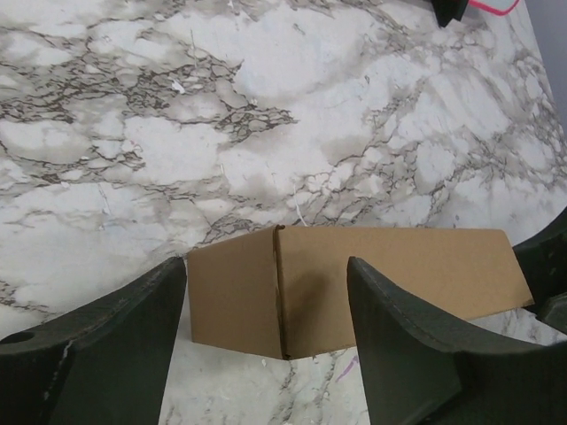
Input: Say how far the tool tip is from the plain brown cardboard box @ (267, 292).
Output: roughly 1.1 centimeters
